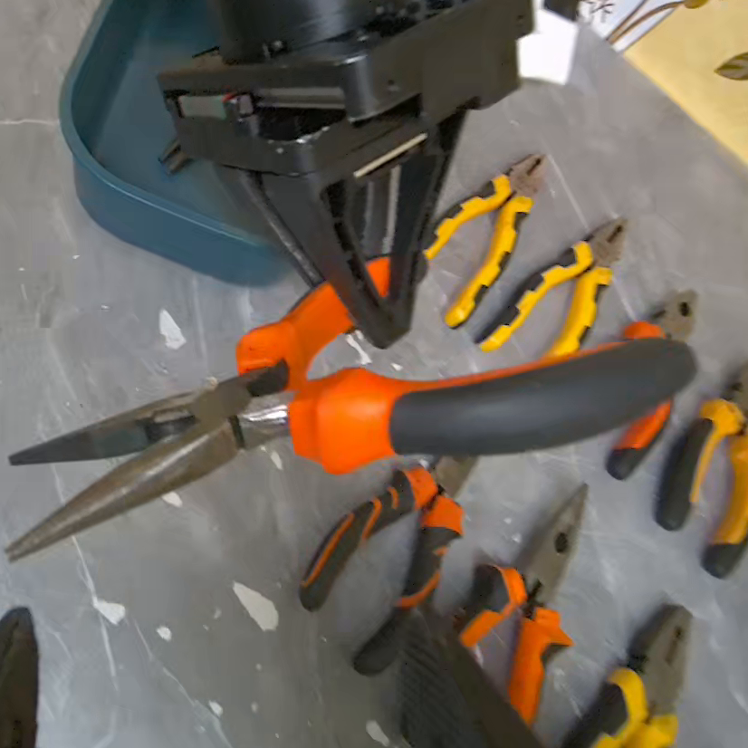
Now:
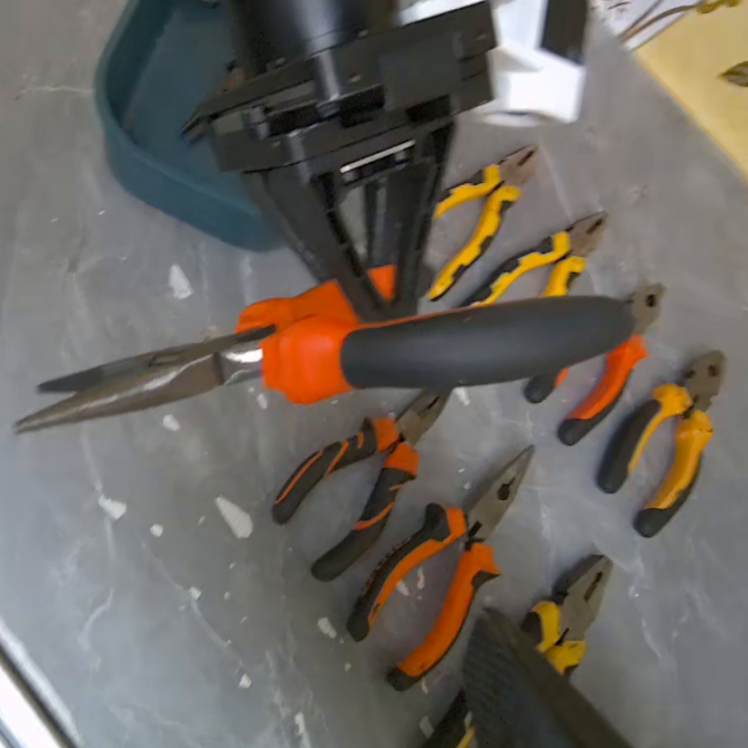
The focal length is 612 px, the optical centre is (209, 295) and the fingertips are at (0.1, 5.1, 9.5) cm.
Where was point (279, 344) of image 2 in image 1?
[314, 409]
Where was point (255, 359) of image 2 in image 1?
[277, 418]
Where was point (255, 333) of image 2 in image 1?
[266, 377]
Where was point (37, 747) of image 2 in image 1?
out of view
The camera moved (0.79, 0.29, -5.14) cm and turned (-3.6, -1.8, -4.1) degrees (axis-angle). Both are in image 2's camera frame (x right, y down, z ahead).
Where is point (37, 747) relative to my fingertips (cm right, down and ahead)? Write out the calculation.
In image 1: out of view, so can't triangulate
Depth by eye: about 29.5 cm
Right of the camera: about -8.4 cm
Down from the camera: about 20.4 cm
Offset = (right, down, depth) - fingertips = (-8.4, 20.4, 29.5) - (0.1, 5.1, 9.5) = (-8.5, 15.3, 20.0) cm
Between the fingers? no
